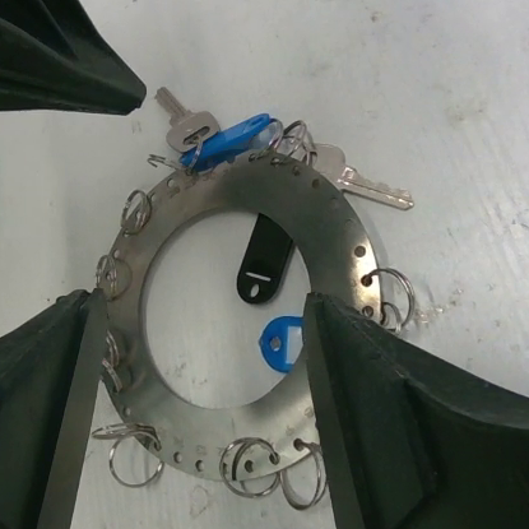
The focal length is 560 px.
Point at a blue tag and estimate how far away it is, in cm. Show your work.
Position in the image: (279, 339)
Edges: (281, 316), (281, 371)
Size in pixels = 371 - 316 = 55 px
Actual size ≈ 2.1 cm
Depth = focal length × actual size / size in pixels = 560 × 2.1 / 55 = 21.4 cm
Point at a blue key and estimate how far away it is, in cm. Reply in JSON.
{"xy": [231, 140], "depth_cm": 25.6}
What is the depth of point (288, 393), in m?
0.215
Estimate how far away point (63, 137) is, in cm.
32.9
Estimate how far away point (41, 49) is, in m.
0.172
